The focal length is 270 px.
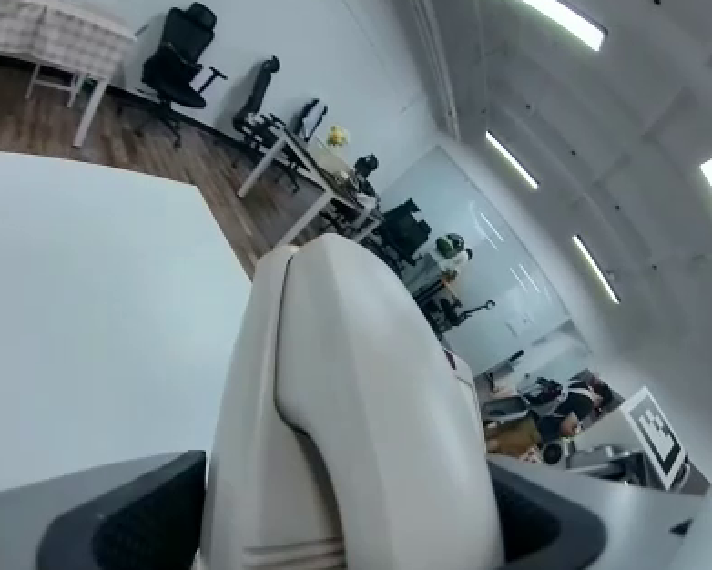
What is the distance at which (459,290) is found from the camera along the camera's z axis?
5429 mm

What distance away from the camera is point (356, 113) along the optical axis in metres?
4.026

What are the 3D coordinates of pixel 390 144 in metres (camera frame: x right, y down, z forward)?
(0.679, -2.735, 5.165)

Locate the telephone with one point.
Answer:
[341, 416]

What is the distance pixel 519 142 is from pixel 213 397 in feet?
20.861

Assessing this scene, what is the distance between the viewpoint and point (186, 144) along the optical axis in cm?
227.0

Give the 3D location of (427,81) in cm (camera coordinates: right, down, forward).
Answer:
(122.9, -353.1, 423.5)

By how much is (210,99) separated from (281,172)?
1427mm

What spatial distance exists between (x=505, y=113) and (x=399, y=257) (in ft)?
11.341

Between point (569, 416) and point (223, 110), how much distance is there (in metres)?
4.605

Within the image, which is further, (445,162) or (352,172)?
(445,162)

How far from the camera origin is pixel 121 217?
0.350 metres

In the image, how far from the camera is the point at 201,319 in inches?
14.56

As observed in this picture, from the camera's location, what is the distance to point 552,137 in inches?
155.25

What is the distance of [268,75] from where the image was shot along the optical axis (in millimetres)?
2602

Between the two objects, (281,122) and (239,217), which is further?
(281,122)

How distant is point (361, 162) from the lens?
3.492 metres

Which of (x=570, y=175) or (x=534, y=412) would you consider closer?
(x=534, y=412)
